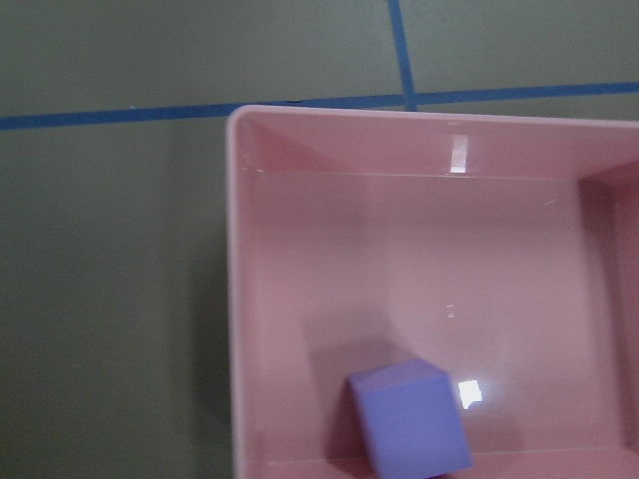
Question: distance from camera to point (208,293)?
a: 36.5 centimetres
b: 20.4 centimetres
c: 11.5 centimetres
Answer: a

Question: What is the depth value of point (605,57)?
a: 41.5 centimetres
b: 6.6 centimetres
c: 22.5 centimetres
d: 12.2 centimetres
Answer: a

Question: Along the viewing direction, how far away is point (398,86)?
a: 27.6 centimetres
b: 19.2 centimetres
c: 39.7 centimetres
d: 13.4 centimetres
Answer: c

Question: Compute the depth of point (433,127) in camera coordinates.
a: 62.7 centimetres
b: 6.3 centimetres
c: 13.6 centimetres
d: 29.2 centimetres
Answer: d

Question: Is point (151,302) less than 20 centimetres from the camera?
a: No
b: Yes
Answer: a

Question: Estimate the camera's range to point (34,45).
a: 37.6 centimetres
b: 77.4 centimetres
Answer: a

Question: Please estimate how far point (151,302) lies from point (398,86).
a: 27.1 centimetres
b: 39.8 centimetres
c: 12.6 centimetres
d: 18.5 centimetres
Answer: a

